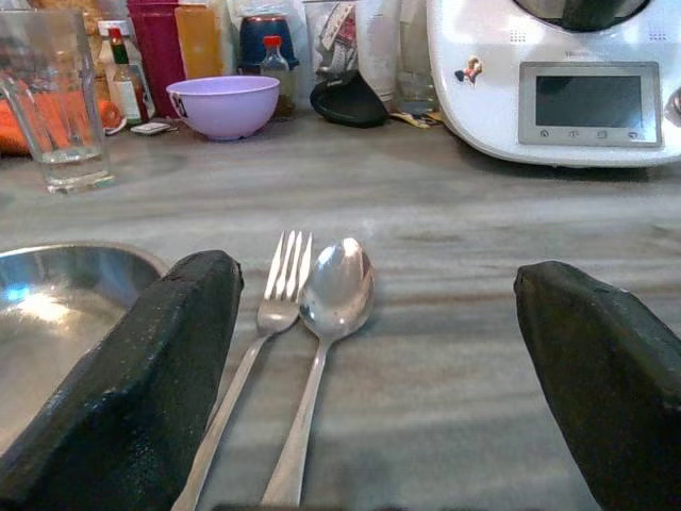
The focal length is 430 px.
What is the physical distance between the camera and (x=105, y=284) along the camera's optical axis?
0.754ft

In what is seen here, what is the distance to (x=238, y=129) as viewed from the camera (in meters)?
0.536

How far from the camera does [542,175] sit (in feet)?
1.344

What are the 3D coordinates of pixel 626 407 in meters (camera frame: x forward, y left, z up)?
(0.065, -0.043, -0.023)

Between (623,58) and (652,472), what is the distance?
44.3 cm

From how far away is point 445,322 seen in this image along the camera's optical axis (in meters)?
0.226

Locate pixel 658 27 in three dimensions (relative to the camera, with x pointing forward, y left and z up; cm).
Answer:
(39.3, -28.6, 20.3)

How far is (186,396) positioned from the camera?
0.072 m

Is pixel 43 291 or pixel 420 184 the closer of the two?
pixel 43 291

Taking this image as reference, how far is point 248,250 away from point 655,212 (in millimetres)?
310

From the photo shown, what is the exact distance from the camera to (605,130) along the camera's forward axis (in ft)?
1.255

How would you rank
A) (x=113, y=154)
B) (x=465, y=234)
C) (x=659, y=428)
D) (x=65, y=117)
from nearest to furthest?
(x=659, y=428) → (x=465, y=234) → (x=65, y=117) → (x=113, y=154)

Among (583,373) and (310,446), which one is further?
(310,446)

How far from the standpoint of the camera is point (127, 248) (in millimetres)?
239

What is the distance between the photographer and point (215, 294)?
0.087m

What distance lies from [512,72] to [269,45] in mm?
340

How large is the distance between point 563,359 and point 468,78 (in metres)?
0.387

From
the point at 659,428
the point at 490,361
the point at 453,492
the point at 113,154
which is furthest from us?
the point at 113,154

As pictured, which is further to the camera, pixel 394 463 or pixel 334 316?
pixel 334 316

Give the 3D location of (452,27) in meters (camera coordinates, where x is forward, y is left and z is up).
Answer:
(0.427, -0.110, 0.222)

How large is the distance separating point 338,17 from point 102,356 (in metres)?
0.628

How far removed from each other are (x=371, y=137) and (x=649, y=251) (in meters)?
0.335

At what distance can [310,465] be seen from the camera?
6.24 inches
